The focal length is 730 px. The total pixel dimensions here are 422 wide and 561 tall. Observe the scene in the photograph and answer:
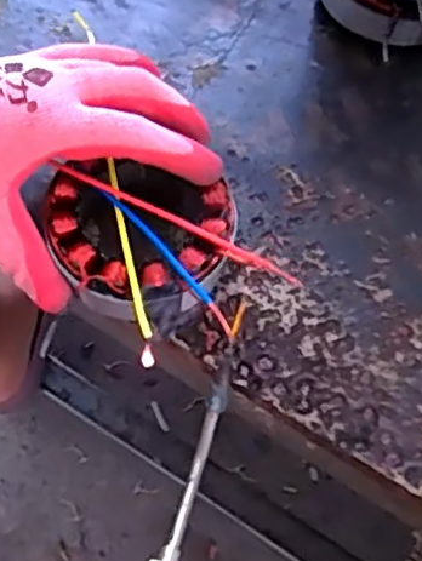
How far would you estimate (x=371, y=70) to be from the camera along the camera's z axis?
0.415 meters

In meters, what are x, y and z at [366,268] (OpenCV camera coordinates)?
(0.074, -0.007, 0.364)

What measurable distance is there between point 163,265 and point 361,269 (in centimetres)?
10.5

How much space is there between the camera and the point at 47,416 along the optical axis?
2.892ft

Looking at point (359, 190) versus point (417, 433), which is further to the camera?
point (359, 190)

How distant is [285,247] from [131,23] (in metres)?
0.165

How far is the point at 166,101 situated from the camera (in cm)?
31.5

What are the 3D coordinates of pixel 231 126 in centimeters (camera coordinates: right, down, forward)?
(1.1, -8.3, 38.8)

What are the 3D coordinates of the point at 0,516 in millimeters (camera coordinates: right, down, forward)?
(-235, 257, 841)

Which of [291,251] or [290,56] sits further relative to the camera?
[290,56]

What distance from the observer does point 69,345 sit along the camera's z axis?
0.913 meters

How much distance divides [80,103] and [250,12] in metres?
0.175

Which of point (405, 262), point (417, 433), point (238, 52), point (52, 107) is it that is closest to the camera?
point (52, 107)

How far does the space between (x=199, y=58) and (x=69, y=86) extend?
13.0cm

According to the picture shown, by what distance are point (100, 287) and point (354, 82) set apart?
19.8 centimetres

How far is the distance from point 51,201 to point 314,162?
0.143 meters

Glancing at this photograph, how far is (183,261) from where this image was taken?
12.50 inches

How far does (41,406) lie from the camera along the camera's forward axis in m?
0.880

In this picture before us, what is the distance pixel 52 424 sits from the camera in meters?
0.876

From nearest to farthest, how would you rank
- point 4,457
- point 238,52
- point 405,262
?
point 405,262
point 238,52
point 4,457

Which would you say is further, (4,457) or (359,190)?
(4,457)

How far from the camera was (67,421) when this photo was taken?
34.72 inches

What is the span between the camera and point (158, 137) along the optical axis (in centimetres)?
30.4
